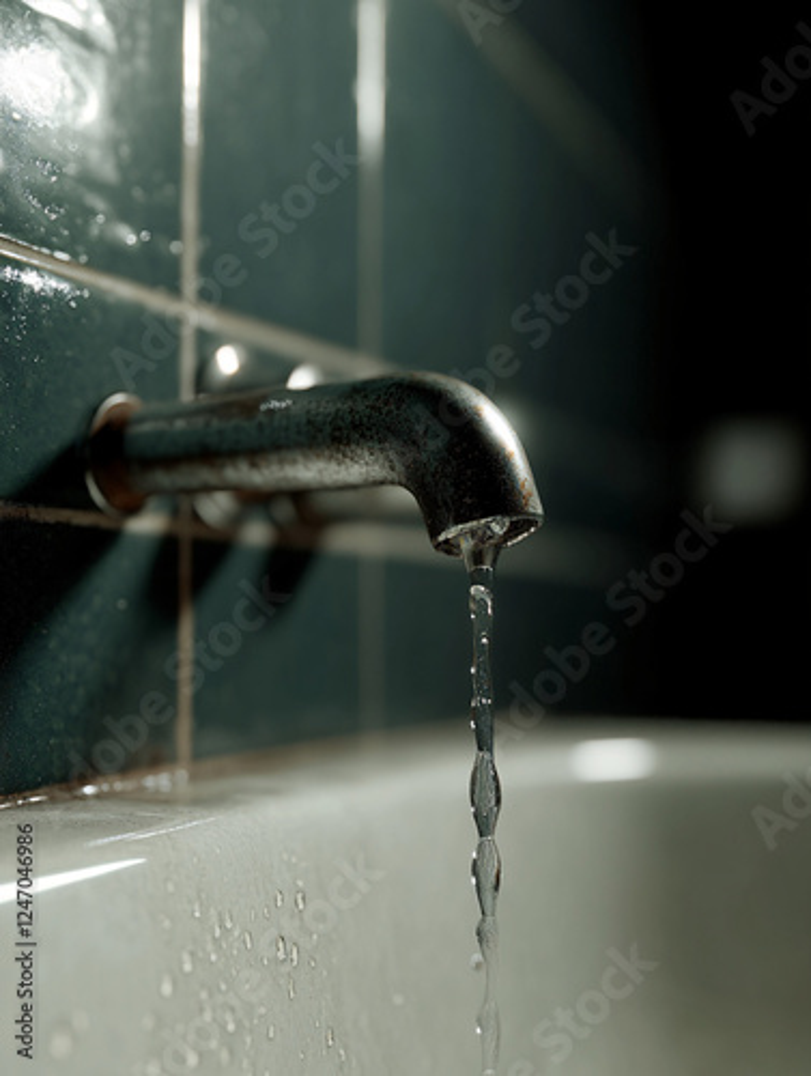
Question: In the real world, how wide is the metal pipe at x=330, y=452?
A) 133 mm B) 31 mm C) 64 mm D) 15 mm
Answer: B)

